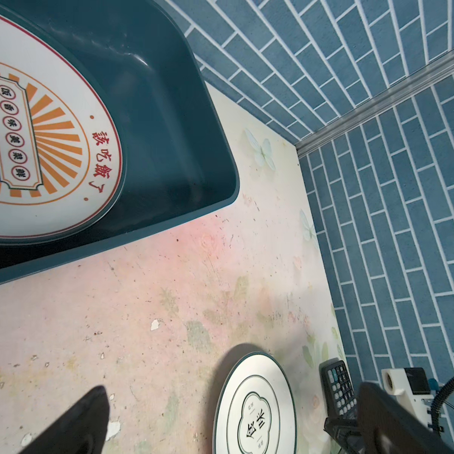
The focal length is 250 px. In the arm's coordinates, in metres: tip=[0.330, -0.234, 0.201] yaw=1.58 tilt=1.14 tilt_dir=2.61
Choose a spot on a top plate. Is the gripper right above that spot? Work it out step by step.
Top plate: pixel (0, 161)
Going straight down, the gripper lands at: (55, 386)
Error right in the image ≈ -0.082 m
Error up in the image ≈ 0.142 m
Image right, in the arm's axes = (cos(yaw), sin(yaw)) = (cos(1.58), sin(1.58)) = (-0.009, 1.000)
Image up, in the arm's axes = (-sin(yaw), cos(yaw)) = (-1.000, -0.009)
Move = error right · image right + error up · image up = -0.082 · (-0.009, 1.000) + 0.142 · (-1.000, -0.009) = (-0.141, -0.083) m
New position = tip + move = (0.330, -0.234) + (-0.141, -0.083) = (0.189, -0.317) m
Distance to move = √((-0.141)² + (-0.083)²) = 0.164 m
Lined up (within 0.02 m)? 0.164 ≥ 0.02, so no
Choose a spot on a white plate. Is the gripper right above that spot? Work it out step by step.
White plate: pixel (255, 423)
Going straight down, the gripper lands at: (55, 386)
Error right in the image ≈ 0.263 m
Error up in the image ≈ -0.052 m
Image right, in the arm's axes = (cos(yaw), sin(yaw)) = (cos(1.58), sin(1.58)) = (-0.009, 1.000)
Image up, in the arm's axes = (-sin(yaw), cos(yaw)) = (-1.000, -0.009)
Move = error right · image right + error up · image up = 0.263 · (-0.009, 1.000) + (-0.052) · (-1.000, -0.009) = (0.050, 0.263) m
New position = tip + move = (0.330, -0.234) + (0.050, 0.263) = (0.380, 0.029) m
Distance to move = √(0.050² + 0.263²) = 0.268 m
Lined up (within 0.02 m)? 0.268 ≥ 0.02, so no
